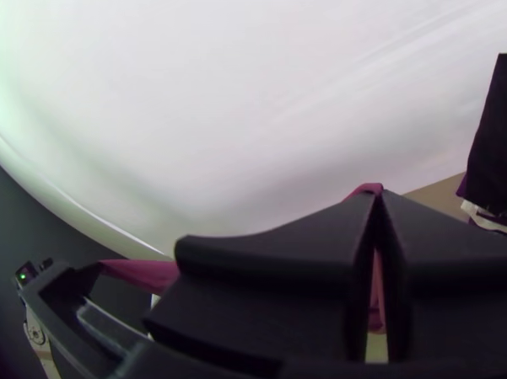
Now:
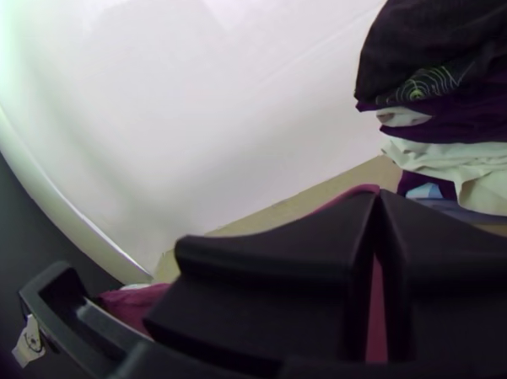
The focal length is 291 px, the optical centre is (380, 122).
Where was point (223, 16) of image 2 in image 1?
[275, 55]
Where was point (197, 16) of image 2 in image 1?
[240, 54]
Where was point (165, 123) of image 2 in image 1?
[205, 151]
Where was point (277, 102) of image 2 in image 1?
[337, 134]
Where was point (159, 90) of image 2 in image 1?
[196, 124]
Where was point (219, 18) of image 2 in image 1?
[270, 58]
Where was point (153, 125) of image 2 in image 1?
[189, 153]
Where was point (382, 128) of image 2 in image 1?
[478, 214]
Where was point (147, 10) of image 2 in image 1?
[168, 46]
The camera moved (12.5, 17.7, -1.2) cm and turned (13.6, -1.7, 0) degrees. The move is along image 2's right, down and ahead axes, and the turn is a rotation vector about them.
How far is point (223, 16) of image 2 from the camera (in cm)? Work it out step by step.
In image 1: (275, 55)
Lens distortion: too large to triangulate
Depth ≈ 41.2 cm
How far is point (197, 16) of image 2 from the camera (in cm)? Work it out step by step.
In image 1: (240, 54)
Lens distortion: too large to triangulate
Depth ≈ 40.3 cm
